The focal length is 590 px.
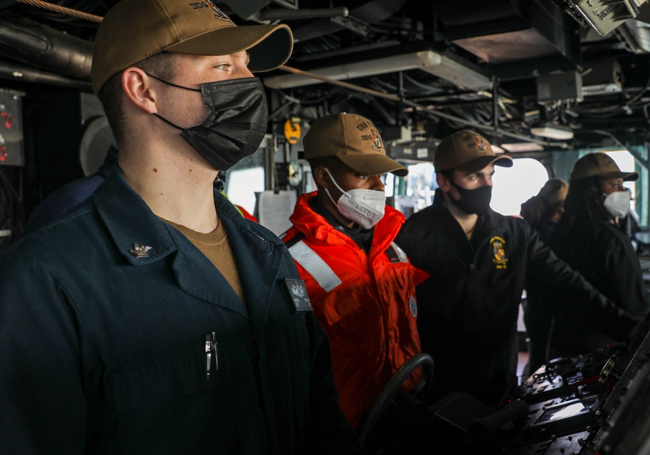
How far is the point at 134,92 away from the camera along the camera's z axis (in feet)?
3.67

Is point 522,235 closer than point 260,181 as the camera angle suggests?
Yes

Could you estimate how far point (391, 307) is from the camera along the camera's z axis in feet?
6.68

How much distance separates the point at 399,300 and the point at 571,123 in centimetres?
791

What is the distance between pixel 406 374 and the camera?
1663 mm

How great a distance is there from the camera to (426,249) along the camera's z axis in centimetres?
265

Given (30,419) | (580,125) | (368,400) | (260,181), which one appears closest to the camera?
(30,419)

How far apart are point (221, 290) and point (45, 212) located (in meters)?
0.91

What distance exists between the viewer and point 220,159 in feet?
3.87

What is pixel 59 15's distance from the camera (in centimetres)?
288

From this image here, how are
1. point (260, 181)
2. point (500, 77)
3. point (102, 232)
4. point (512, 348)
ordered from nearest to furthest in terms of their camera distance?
point (102, 232) → point (512, 348) → point (500, 77) → point (260, 181)

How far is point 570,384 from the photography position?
1.66 meters

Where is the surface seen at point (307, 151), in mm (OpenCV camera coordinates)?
(-71, -305, 2365)

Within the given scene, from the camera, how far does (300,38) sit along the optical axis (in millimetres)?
3868

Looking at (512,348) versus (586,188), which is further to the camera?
(586,188)

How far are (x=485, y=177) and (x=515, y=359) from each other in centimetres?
84

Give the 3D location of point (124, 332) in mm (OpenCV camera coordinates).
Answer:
(-320, 168, 944)

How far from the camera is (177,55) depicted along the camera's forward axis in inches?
44.5

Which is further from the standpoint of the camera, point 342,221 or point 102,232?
point 342,221

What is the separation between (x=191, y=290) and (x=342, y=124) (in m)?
1.38

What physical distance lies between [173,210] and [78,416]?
0.42 meters

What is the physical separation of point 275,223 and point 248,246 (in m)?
4.18

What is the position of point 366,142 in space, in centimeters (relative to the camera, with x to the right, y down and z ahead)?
(16, -33, 229)
